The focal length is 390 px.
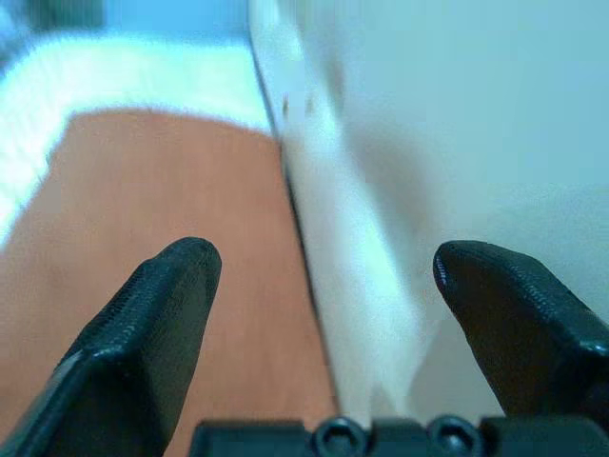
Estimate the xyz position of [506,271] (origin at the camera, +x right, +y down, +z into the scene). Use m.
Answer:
(0.041, 0.009, 0.078)

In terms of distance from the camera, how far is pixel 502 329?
0.252ft

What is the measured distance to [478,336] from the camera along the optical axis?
3.44 inches

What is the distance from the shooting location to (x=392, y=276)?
16.3 centimetres

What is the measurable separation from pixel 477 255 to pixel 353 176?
127 mm

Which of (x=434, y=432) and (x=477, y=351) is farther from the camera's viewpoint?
(x=477, y=351)

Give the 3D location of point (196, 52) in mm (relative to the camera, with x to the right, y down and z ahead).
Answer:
(-228, -365, 810)

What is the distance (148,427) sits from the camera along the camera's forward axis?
2.60 inches

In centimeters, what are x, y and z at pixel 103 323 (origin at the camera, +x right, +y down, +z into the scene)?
(-3.3, 1.6, 6.3)

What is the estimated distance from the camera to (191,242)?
97 millimetres

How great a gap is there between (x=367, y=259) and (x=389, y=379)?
5.5cm

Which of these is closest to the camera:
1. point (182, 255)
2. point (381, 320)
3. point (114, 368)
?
point (114, 368)

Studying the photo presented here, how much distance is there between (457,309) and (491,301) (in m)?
0.02

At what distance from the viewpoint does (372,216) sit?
0.607 ft

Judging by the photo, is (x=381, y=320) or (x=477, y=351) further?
(x=381, y=320)

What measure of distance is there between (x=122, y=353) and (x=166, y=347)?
0.01 metres

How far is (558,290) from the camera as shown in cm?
7.1

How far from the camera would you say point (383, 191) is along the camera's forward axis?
0.18 metres

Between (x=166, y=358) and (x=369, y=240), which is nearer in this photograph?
(x=166, y=358)

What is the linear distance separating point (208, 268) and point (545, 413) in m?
0.07

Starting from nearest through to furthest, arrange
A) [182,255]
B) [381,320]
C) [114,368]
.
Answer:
[114,368] < [182,255] < [381,320]

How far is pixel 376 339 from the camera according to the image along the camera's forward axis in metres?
0.17

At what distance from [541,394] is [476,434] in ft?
0.05
